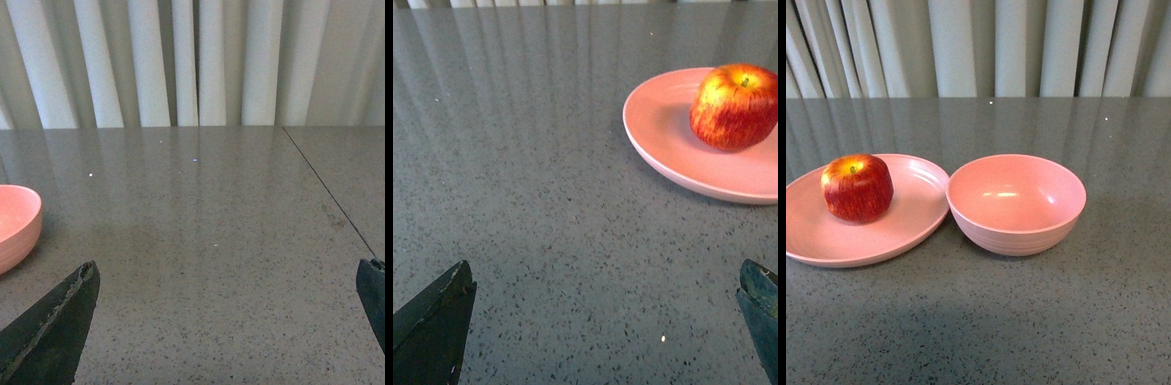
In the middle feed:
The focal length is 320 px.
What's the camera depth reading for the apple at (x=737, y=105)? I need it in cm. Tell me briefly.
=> Somewhere near 24.5 centimeters.
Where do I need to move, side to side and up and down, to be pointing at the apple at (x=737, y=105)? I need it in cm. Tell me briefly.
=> You'd go 12.0 centimeters to the right and 0.8 centimeters up.
